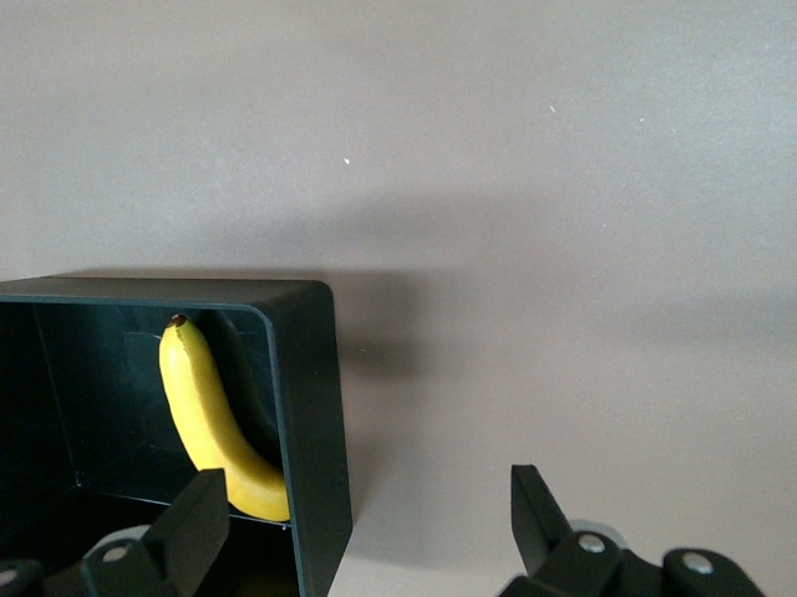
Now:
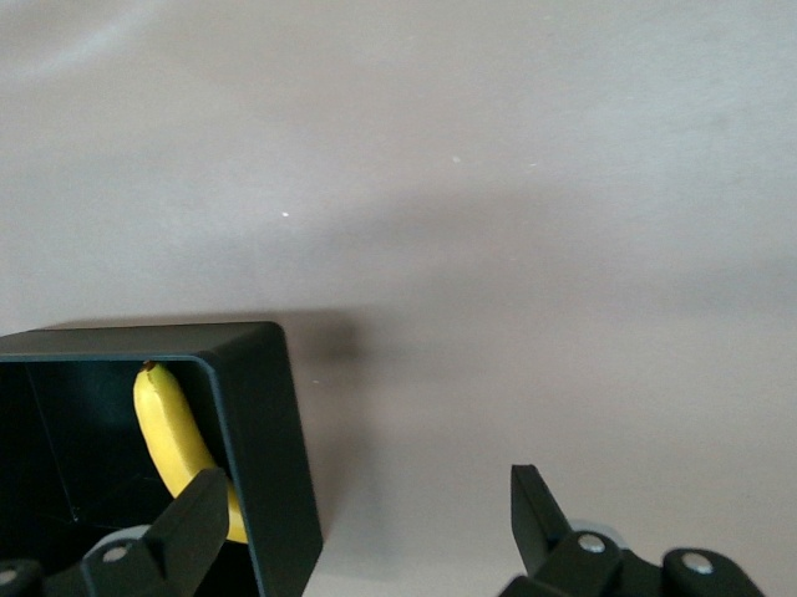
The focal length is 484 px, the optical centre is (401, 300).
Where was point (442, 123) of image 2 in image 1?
[541, 67]
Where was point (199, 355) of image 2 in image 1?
[255, 305]
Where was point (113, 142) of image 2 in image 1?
[156, 69]
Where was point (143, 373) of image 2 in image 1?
[172, 329]
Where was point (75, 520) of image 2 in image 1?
[78, 485]
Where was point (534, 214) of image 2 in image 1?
[636, 176]
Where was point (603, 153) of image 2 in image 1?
[725, 110]
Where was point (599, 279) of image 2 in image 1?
[701, 253]
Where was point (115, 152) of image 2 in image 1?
[156, 80]
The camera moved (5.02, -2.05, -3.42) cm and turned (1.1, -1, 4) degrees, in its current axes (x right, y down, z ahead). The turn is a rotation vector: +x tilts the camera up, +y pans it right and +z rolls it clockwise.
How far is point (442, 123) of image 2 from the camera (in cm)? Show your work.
In image 1: (541, 67)
Lens distortion: small
Corrected for the turn = (541, 67) rotated by (-1.1, 1, -4) degrees = (533, 68)
Disparity in x = 533 - 442 = 91 px
Pixels from centre = 533 - 401 = 132 px
Depth = (focal length * move right - pixels from centre * move ahead) / disparity = (484 * 5.02 - 132 * (-3.42)) / 91 = (2429.68 - (-451.44)) / 91 = 2881.12 / 91 = 31.7 cm
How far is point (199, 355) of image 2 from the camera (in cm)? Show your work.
In image 1: (255, 305)
Lens distortion: small
Corrected for the turn = (255, 305) rotated by (-1.1, 1, -4) degrees = (265, 324)
Disparity in x = 265 - 199 = 66 px
Pixels from centre = 265 - 401 = -136 px
Depth = (focal length * move right - pixels from centre * move ahead) / disparity = (484 * 5.02 - (-136) * (-3.42)) / 66 = (2429.68 - 465.12) / 66 = 1964.56 / 66 = 29.8 cm
